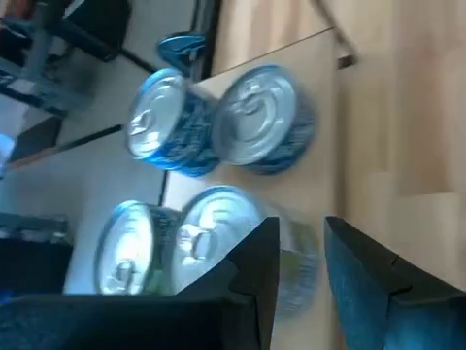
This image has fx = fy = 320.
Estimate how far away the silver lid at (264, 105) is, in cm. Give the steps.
Actual size ≈ 8.2 cm
Edge pixels: (217, 153), (291, 78)
Apparent size = sqrt((291 - 217)^2 + (153 - 78)^2) = 105 px
Depth = focal length * actual size / apparent size = 320 * 8.2 / 105 = 25.0 cm
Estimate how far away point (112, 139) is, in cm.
255.7
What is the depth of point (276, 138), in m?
0.224
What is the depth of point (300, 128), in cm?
23.3
